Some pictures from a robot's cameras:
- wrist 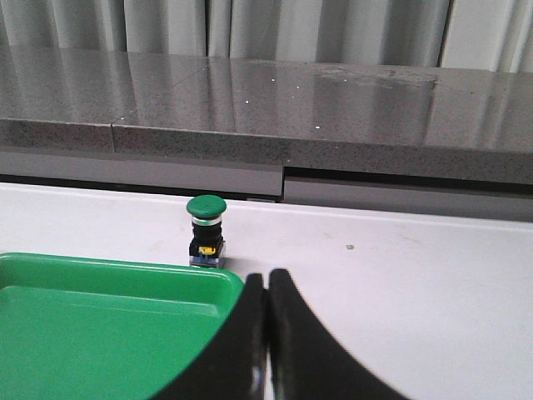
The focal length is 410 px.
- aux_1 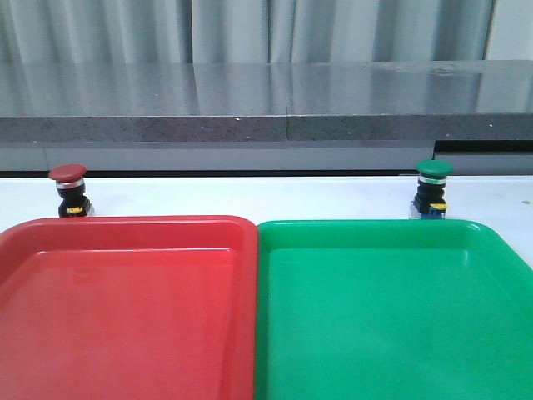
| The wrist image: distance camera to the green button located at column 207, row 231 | 391 millimetres. |
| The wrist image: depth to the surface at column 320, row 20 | 948 millimetres. |
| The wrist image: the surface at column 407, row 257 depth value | 457 millimetres. |
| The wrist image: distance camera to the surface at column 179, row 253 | 452 millimetres. |
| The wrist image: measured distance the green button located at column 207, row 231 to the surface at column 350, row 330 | 157 millimetres. |
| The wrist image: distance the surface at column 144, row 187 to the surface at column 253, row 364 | 541 millimetres. |
